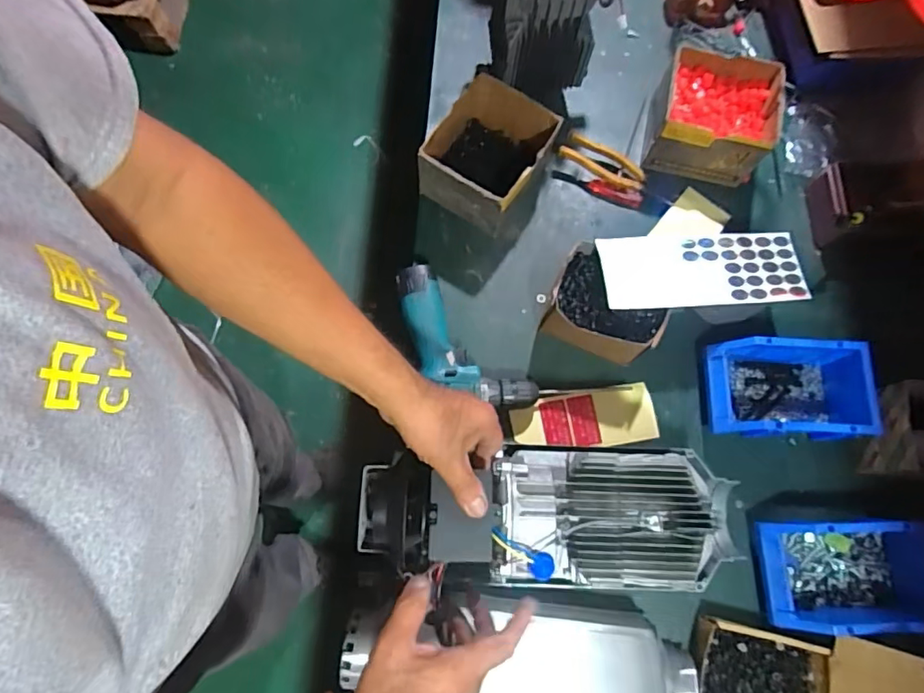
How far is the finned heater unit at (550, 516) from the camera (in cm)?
53.8
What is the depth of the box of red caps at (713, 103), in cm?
77.3
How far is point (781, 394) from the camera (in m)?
0.650
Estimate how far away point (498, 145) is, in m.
0.692
